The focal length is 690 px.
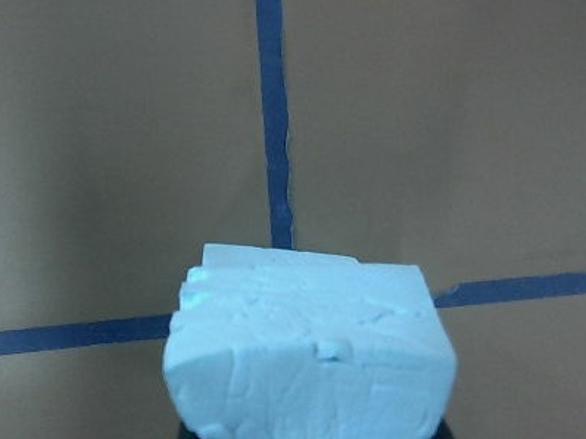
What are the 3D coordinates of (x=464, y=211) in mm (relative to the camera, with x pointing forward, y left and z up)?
(283, -70, 3)

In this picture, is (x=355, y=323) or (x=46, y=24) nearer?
(x=355, y=323)

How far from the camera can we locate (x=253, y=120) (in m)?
0.266

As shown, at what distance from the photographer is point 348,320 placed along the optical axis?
5.92 inches

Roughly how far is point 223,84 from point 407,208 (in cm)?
8.9

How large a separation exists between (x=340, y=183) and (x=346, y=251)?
0.028 meters

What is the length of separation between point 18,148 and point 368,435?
0.181m

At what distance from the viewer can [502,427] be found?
30.9 centimetres

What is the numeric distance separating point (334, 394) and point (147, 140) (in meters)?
0.152

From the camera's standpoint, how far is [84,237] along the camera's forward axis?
0.269 meters

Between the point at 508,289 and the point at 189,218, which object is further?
the point at 508,289

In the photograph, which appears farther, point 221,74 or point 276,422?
point 221,74

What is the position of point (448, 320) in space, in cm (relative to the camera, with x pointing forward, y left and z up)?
(29.4, -6.5, -4.2)

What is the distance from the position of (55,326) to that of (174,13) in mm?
132

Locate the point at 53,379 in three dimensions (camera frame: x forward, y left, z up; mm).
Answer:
(281, 98, -65)

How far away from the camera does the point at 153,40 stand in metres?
0.255

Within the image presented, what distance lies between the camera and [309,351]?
0.463ft

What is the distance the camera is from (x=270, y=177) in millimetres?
272

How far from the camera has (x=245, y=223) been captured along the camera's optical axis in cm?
27.5

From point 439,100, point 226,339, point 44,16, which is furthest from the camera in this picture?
point 439,100

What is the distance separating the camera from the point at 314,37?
261 millimetres

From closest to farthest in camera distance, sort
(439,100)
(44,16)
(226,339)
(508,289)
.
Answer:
(226,339)
(44,16)
(439,100)
(508,289)
